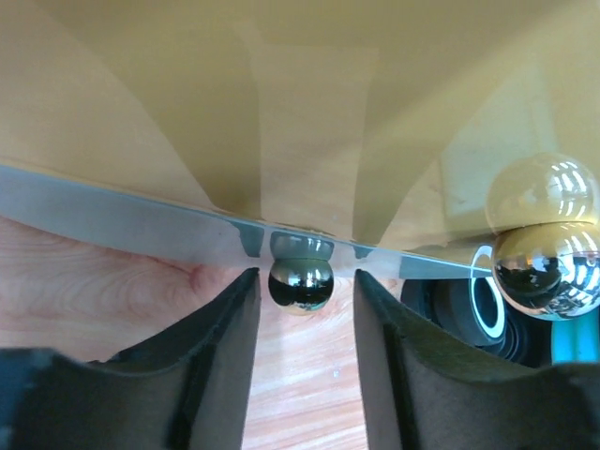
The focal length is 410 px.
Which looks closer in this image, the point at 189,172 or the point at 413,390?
the point at 413,390

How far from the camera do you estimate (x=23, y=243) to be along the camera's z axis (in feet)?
0.451

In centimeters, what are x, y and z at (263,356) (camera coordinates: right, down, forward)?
(-1.7, 6.3, 19.5)

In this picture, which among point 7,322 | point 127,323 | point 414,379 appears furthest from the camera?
point 127,323

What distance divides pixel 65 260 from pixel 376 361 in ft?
0.379

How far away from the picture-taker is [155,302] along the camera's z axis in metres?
0.164

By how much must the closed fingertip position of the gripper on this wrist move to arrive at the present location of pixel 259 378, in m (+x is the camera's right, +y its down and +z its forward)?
(-0.021, 0.054, 0.042)

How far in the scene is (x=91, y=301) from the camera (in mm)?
149

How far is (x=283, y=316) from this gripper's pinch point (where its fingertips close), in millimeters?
65

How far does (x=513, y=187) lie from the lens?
0.089 metres

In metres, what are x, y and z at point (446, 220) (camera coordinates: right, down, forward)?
(0.041, -0.001, 0.112)

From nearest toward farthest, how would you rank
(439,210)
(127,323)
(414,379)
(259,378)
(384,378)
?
(414,379) < (384,378) < (439,210) < (127,323) < (259,378)

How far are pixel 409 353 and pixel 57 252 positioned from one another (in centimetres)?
12.7

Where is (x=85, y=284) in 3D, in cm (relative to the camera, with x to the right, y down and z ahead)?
(-7.8, 2.2, 14.9)

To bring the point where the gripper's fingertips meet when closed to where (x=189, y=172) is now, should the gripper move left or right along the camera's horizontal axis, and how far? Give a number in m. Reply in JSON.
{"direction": "left", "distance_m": 0.025}

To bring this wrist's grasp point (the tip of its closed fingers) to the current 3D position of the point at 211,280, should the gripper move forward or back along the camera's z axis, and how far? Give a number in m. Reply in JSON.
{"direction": "forward", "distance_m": 0.033}

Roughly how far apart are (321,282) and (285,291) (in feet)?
0.041

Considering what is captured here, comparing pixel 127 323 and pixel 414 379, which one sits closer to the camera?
pixel 414 379

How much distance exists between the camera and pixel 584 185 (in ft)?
0.285

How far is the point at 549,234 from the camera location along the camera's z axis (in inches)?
4.28

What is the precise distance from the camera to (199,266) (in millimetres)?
179

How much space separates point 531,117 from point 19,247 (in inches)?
5.98

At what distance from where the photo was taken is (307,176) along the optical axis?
8.6 centimetres

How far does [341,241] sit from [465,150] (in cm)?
6.6

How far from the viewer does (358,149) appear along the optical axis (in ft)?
0.242

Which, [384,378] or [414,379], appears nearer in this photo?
[414,379]

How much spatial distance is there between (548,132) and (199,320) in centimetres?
8.0
